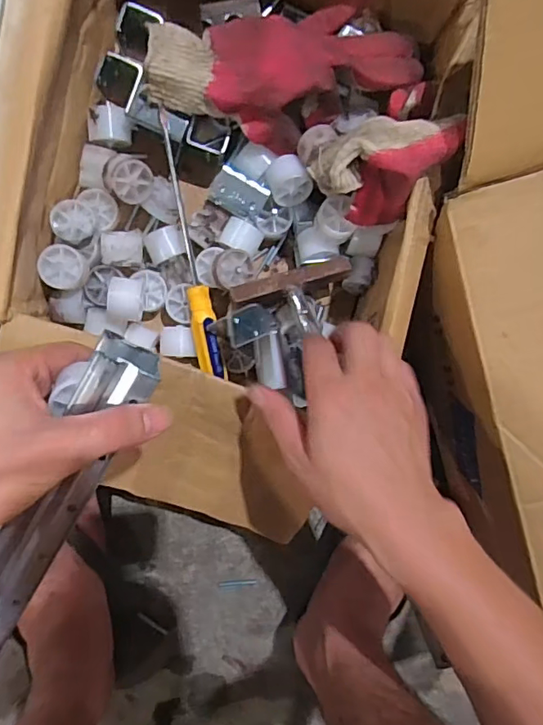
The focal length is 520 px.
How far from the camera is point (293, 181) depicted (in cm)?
43.3

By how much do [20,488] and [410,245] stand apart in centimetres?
29.3

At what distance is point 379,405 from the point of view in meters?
0.317

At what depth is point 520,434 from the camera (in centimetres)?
36.7

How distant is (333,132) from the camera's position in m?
0.417

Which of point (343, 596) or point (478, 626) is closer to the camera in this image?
point (478, 626)

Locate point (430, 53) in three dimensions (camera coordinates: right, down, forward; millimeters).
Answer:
(140, -273, 461)

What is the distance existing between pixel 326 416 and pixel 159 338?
20.4 centimetres

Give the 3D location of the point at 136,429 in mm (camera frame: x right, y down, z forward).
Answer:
(-69, 34, 265)

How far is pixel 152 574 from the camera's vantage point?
0.507 m

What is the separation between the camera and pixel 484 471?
40.1cm

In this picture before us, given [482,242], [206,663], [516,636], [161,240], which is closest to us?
[516,636]

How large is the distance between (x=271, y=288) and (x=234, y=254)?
4.7 cm

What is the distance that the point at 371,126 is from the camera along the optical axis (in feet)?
1.206

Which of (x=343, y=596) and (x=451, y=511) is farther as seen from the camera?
(x=343, y=596)

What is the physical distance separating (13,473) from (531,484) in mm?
331

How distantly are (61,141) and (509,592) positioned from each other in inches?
17.31

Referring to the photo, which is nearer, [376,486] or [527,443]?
[376,486]

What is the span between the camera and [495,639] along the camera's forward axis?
27.8cm

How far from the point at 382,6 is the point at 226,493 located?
42.9 centimetres

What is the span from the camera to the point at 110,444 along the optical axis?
25.5cm

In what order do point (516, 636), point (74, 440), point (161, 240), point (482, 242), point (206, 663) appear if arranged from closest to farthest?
point (74, 440) → point (516, 636) → point (482, 242) → point (161, 240) → point (206, 663)

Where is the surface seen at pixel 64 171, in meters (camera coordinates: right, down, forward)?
(-0.169, -0.156, 0.423)
